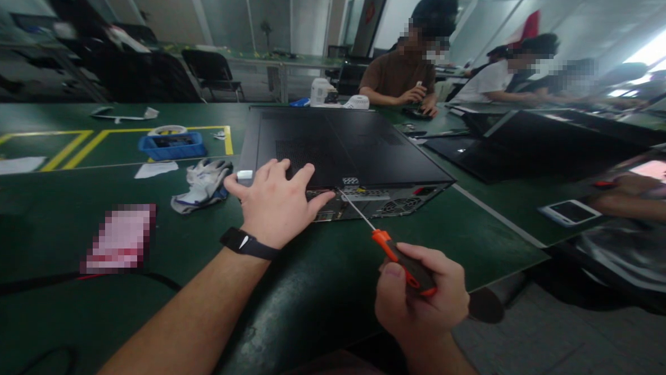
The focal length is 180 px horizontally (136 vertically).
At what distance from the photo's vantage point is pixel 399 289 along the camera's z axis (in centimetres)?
15.6

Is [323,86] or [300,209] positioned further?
[323,86]

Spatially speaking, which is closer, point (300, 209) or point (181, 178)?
point (300, 209)

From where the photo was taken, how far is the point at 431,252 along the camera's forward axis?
0.168 metres

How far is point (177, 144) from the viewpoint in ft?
1.681

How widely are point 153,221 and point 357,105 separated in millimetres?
763

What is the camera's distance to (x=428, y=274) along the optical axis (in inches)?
6.47

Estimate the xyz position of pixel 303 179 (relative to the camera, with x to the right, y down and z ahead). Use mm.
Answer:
(-42, -15, 236)

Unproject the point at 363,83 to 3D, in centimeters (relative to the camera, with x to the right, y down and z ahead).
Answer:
(18.3, -88.3, 120.2)

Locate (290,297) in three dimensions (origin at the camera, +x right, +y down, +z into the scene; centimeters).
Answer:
(-7.0, 23.3, 27.1)

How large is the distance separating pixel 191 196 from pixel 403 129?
86.2cm

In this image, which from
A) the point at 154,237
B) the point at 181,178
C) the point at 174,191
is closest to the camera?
the point at 154,237

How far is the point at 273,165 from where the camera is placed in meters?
0.248

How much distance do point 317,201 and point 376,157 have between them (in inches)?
26.50

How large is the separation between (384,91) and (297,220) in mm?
1362

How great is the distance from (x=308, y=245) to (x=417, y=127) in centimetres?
91.5

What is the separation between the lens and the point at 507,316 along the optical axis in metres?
0.940

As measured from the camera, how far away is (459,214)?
48.6 centimetres

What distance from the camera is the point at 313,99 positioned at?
0.924m

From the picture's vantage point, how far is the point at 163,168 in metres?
0.447

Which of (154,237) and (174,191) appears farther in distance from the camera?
(174,191)

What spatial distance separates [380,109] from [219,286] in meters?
1.256

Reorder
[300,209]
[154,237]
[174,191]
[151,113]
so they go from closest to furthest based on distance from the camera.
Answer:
[300,209] < [154,237] < [174,191] < [151,113]
